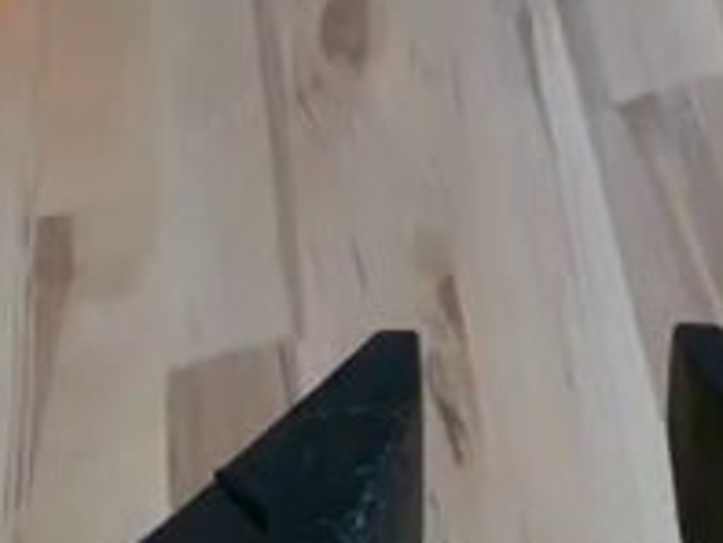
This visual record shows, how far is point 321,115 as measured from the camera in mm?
363

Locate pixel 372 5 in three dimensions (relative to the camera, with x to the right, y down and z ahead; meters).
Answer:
(0.004, -0.085, 0.374)

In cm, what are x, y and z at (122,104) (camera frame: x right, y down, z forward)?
(-7.8, -5.6, 39.6)

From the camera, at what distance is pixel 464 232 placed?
0.329 m

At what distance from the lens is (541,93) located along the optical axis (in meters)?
0.338

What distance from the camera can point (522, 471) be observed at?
0.969 feet

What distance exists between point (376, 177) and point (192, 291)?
0.063m

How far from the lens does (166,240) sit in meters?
0.366

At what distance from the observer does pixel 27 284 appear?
0.378m

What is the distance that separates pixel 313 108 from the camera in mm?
366

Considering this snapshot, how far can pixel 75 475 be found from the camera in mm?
343

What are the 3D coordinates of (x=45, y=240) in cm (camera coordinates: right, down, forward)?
(-9.9, -1.1, 38.4)

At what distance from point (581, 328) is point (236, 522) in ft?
0.794

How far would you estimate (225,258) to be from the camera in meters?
0.355
